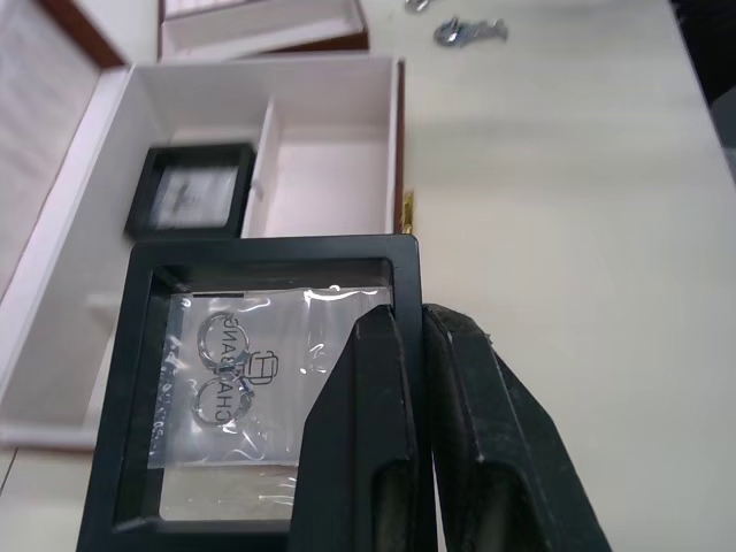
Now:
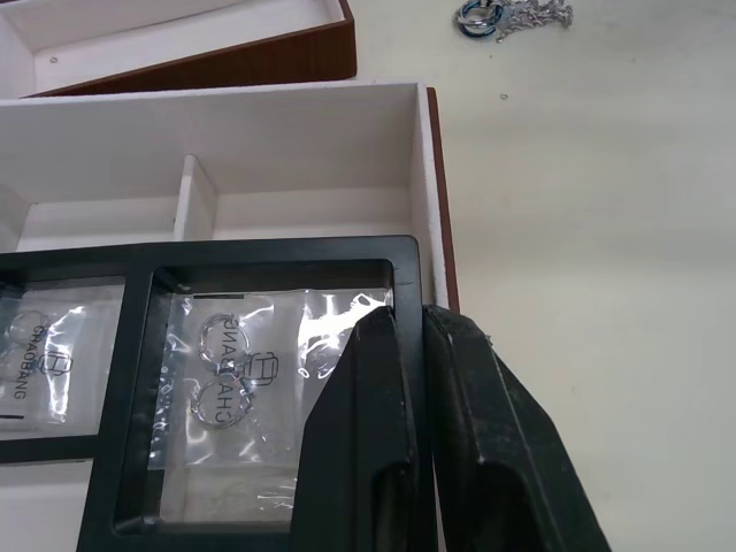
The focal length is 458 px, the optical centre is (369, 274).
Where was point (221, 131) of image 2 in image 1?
[290, 82]
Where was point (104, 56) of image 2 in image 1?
[217, 51]
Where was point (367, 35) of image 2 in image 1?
[379, 43]
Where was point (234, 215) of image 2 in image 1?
[291, 136]
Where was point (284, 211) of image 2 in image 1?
[320, 134]
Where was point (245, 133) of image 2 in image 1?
[302, 84]
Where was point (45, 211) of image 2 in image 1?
[185, 130]
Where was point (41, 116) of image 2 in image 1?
[200, 70]
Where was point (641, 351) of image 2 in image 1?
[519, 215]
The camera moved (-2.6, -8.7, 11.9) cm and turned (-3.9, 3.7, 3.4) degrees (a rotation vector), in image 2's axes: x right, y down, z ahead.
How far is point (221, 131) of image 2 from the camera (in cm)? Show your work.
Match in image 1: (290, 82)
Lens distortion: small
Corrected for the turn = (290, 82) rotated by (3.9, -3.7, -3.4) degrees = (243, 47)
Disparity in y = 47 − 131 = -84 px
Pixels from centre = 47 − 274 = -227 px
Depth = (focal length × move down − pixels from centre × move ahead) ÷ disparity = (458 × (-8.7) − (-227) × 11.9) ÷ (-84) = (-3984.6 − (-2701.3)) ÷ (-84) = -1283.3 ÷ (-84) = 15.3 cm
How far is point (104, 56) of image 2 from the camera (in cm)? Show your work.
Match in image 1: (217, 51)
Lens distortion: small
Corrected for the turn = (217, 51) rotated by (3.9, -3.7, -3.4) degrees = (162, 16)
Disparity in x = 162 − 104 = 58 px
Pixels from centre = 162 − 369 = -207 px
Depth = (focal length × move right − pixels from centre × move ahead) ÷ disparity = (458 × (-2.6) − (-207) × 11.9) ÷ 58 = (-1190.8 − (-2463.3)) ÷ 58 = 1272.5 ÷ 58 = 21.9 cm
